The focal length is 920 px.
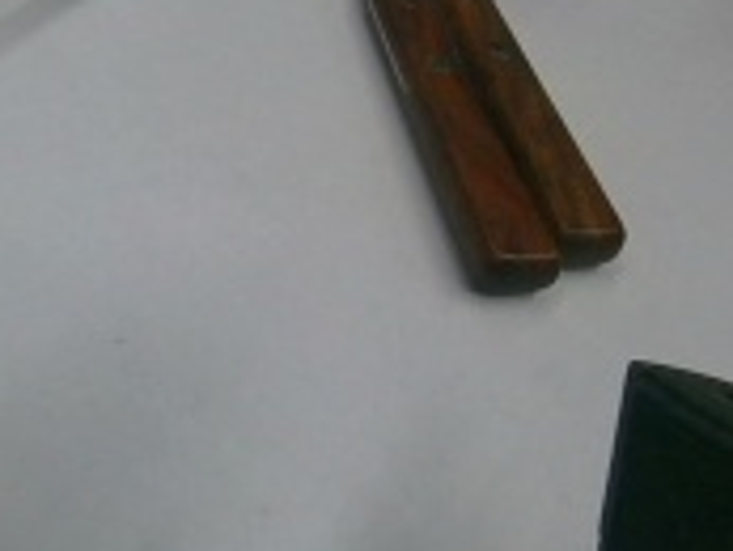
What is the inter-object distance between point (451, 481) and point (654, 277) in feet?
0.237

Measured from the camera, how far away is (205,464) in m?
0.143

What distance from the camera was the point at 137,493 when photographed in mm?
136

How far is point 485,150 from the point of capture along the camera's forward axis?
0.199 metres

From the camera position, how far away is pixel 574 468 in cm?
16.2

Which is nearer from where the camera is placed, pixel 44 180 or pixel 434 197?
pixel 44 180

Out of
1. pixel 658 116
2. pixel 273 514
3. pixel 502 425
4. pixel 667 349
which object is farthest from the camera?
pixel 658 116

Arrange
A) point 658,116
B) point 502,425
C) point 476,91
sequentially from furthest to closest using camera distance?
point 658,116, point 476,91, point 502,425

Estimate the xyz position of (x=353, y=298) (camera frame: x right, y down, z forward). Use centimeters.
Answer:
(-0.3, 0.5, 17.6)

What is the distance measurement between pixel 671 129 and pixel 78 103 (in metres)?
0.140

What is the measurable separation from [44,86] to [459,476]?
121mm

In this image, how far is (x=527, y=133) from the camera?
20.6cm

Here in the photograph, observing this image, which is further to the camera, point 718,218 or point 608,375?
point 718,218

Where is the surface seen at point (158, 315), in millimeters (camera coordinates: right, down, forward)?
(-37, 7, 161)

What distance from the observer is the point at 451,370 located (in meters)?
0.170

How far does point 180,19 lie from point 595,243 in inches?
4.37

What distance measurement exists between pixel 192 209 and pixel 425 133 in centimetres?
5.5

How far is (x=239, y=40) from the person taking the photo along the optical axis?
0.738 ft

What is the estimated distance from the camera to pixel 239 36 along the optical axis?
0.226 meters

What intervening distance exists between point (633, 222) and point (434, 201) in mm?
44

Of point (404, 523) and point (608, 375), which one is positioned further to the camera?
point (608, 375)

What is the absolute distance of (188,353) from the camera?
15.7 centimetres

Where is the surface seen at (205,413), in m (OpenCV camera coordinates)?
(-0.027, 0.023, 0.149)
